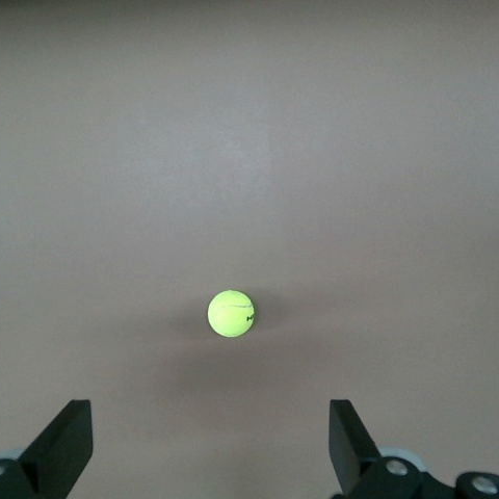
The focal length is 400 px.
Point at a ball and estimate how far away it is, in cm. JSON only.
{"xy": [231, 313], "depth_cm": 55.3}
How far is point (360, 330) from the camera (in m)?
0.613
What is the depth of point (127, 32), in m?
0.567
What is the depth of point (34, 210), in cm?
59.0
